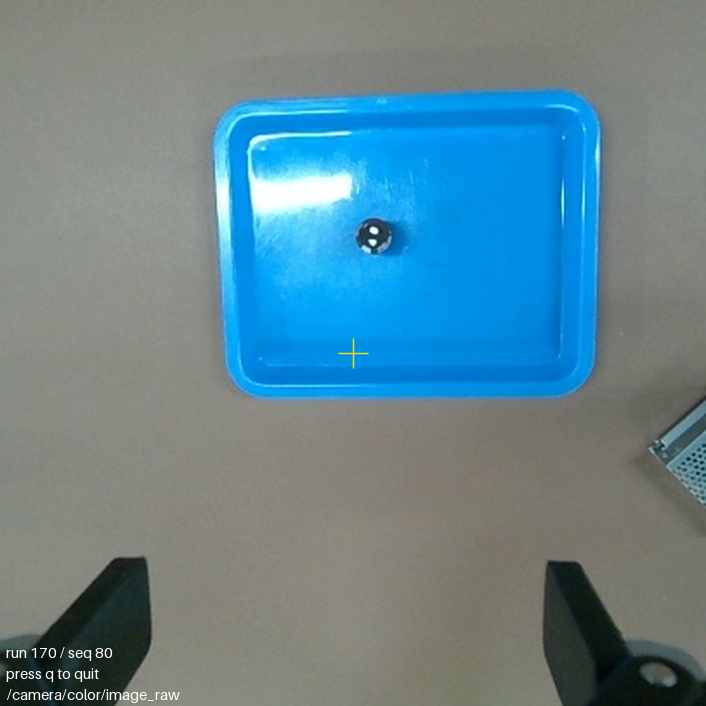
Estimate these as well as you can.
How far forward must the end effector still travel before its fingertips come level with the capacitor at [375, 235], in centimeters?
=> 42 centimeters.
